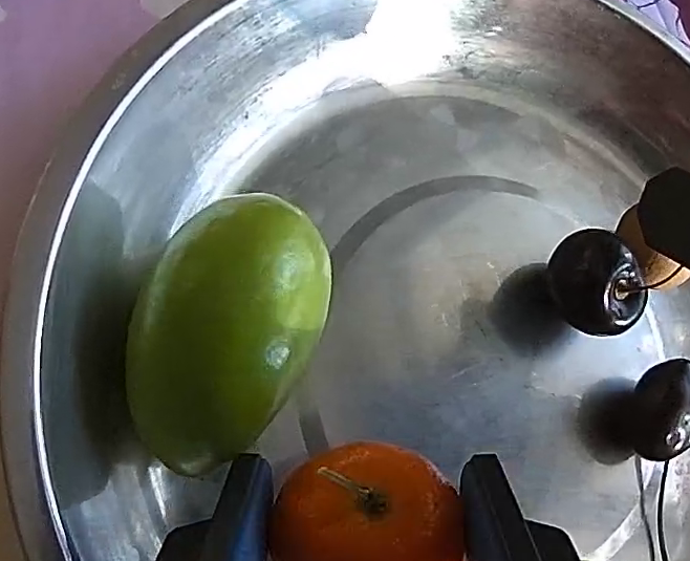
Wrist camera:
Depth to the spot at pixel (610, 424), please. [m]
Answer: ~0.165 m
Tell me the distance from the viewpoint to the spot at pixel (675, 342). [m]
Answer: ~0.179 m
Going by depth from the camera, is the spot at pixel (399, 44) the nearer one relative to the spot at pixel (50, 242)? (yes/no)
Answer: no
